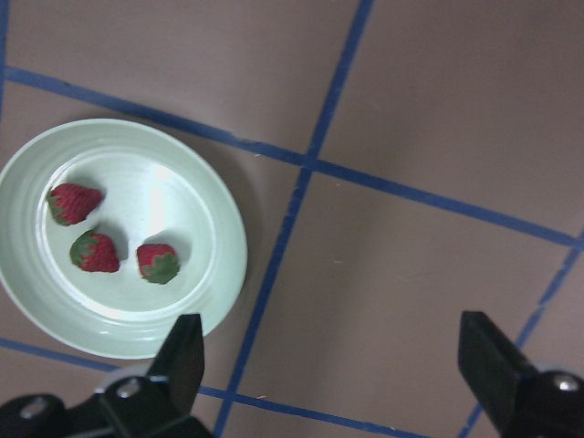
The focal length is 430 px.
### For a student exercise: find the displacement, in the gripper frame, from the fingertips to the plate located at [165, 196].
A. left by 0.120 metres, up by 0.018 metres, forward by 0.181 metres
B. right by 0.120 metres, up by 0.018 metres, forward by 0.181 metres
A

